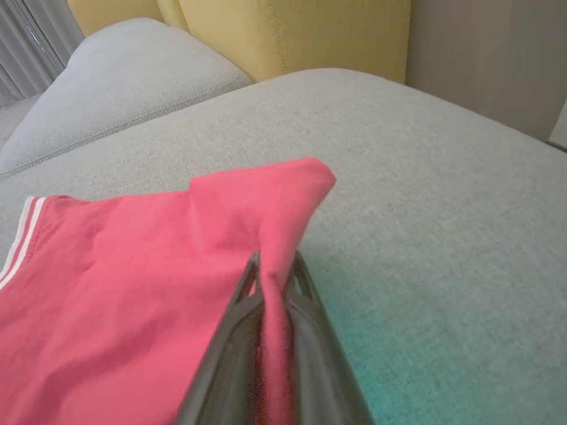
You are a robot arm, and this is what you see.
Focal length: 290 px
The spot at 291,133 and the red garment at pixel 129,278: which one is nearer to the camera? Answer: The red garment at pixel 129,278.
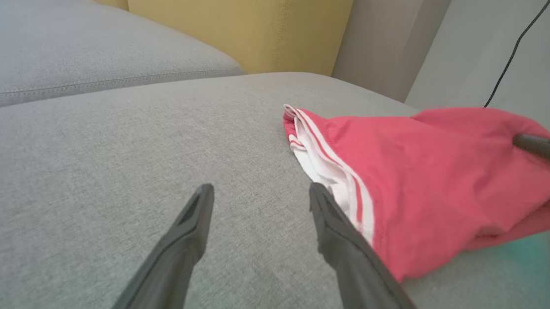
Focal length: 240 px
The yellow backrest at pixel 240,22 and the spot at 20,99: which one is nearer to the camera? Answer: The spot at 20,99.
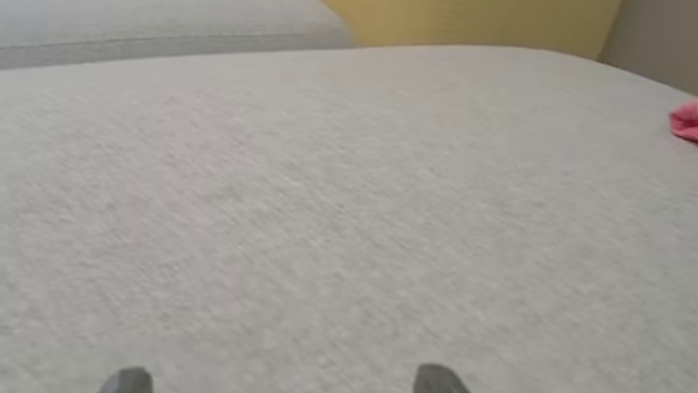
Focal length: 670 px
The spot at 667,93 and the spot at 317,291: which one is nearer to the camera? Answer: The spot at 317,291.
